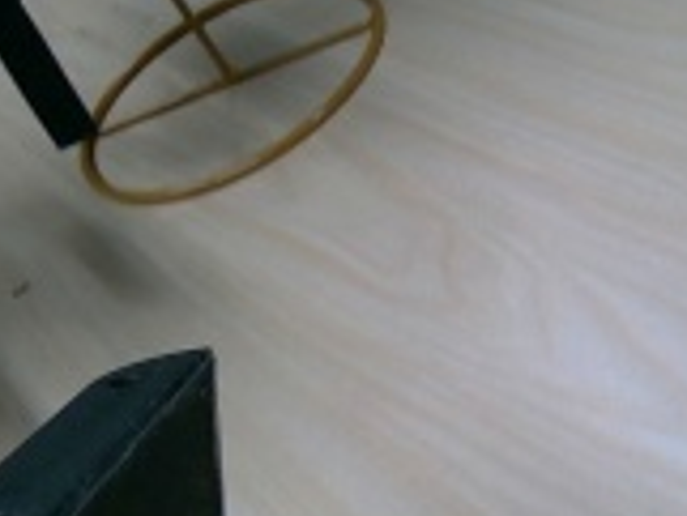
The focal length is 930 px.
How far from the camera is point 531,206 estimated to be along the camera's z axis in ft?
0.999

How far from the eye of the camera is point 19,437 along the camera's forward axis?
1.149 feet

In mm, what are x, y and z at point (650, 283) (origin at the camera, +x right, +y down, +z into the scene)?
(89, 7, 259)

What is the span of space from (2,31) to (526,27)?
0.639 ft

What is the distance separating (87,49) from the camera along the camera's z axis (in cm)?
56.5

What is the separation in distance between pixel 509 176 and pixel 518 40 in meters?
0.081

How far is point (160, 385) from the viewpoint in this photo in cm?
9.0

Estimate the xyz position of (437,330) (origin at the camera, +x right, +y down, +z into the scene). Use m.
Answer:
(0.030, 0.023, 0.286)

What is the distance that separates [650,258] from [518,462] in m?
0.075

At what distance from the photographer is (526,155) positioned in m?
0.323

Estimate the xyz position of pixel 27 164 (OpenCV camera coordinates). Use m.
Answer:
(-0.155, -0.046, 0.496)

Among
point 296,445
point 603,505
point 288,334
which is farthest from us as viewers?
point 288,334

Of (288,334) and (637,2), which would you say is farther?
(637,2)

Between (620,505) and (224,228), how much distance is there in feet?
0.690

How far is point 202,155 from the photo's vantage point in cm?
42.4

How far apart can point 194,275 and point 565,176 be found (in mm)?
147

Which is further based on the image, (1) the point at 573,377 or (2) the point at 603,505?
(1) the point at 573,377

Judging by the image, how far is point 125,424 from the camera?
0.082 m

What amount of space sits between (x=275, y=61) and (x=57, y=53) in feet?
0.626

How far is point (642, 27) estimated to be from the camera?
1.119 feet

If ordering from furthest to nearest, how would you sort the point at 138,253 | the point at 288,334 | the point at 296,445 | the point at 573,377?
the point at 138,253, the point at 288,334, the point at 296,445, the point at 573,377

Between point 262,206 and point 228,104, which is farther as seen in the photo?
point 228,104

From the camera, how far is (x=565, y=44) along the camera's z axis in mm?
357
